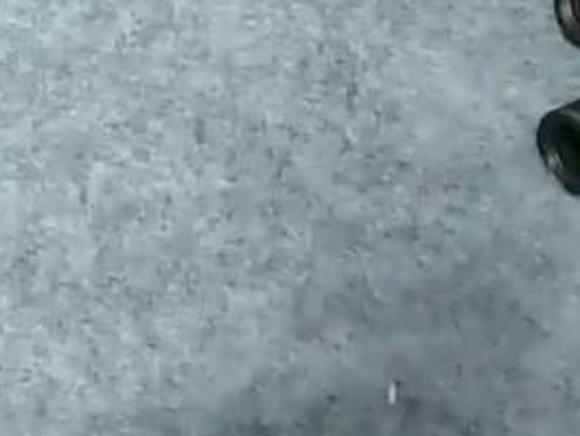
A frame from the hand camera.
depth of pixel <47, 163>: 20.0 cm.
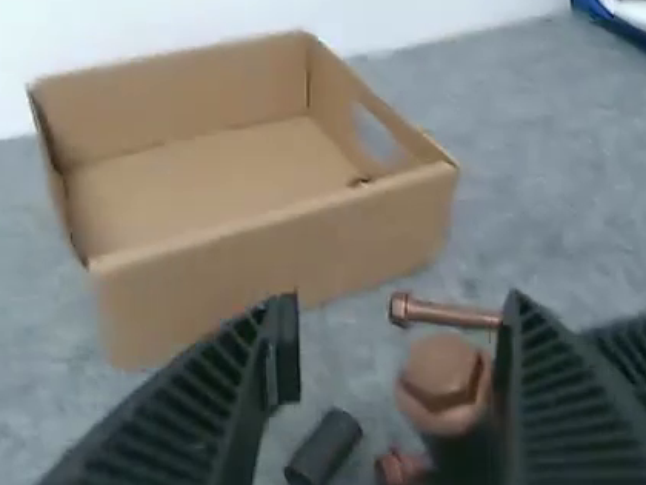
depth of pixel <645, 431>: 8.8 cm.
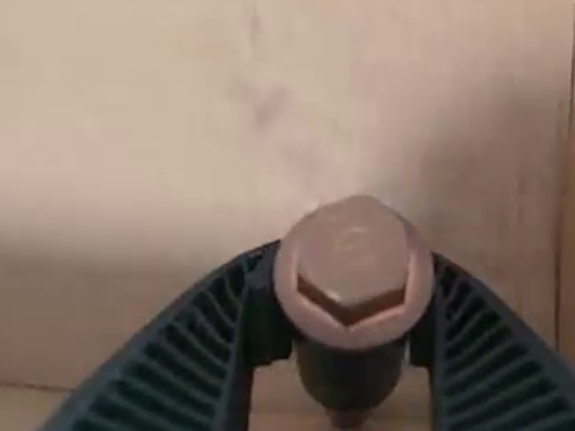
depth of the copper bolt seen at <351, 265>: 10.7 cm.
